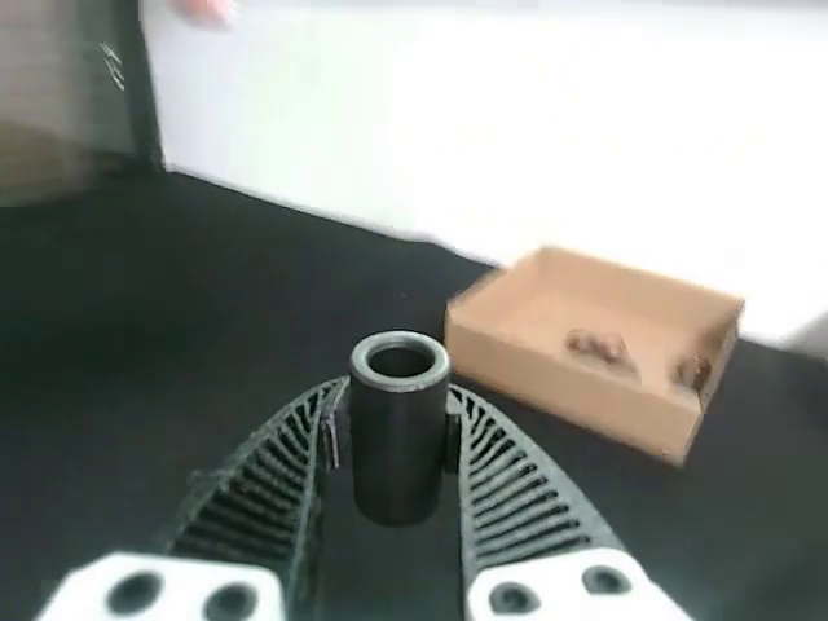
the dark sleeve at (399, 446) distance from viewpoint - 4 inches
